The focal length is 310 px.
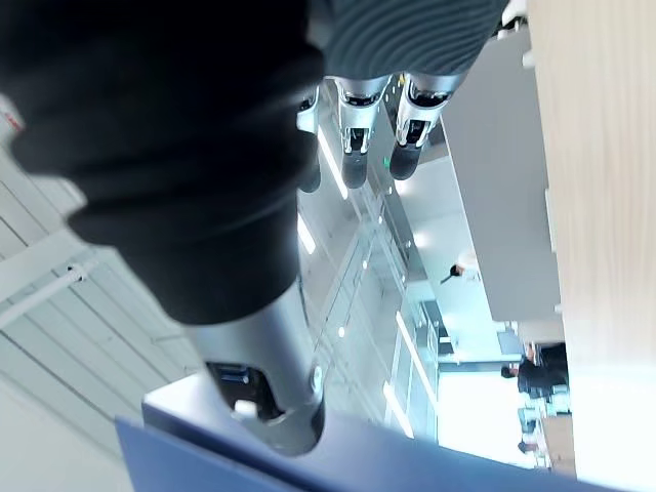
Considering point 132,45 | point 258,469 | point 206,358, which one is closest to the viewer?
point 132,45

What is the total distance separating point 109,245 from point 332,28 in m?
0.08

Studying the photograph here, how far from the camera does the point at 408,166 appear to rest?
0.18 meters

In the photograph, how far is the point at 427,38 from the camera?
0.10m

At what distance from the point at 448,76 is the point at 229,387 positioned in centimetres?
14.1

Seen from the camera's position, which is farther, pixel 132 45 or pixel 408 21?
pixel 408 21

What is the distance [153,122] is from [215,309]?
27mm

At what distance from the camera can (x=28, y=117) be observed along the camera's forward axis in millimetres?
44

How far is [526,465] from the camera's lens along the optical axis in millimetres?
118

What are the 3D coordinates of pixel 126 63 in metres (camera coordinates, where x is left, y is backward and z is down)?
(0.021, -0.034, -0.021)

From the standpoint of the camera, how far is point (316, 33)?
0.247ft

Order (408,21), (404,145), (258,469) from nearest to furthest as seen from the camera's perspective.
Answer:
(408,21) → (258,469) → (404,145)

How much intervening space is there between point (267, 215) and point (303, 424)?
0.246ft

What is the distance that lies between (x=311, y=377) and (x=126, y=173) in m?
0.07

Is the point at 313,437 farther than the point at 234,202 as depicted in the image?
Yes

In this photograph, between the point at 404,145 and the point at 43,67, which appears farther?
the point at 404,145

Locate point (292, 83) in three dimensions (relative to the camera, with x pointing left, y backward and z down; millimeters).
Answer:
(5, -56, -31)

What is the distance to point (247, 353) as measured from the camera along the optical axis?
0.06 metres

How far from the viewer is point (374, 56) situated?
0.10 metres

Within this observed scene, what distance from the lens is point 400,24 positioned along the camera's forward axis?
90 mm

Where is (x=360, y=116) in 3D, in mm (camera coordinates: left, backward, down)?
(-21, -159, -72)

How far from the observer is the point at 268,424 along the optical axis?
8.7 centimetres
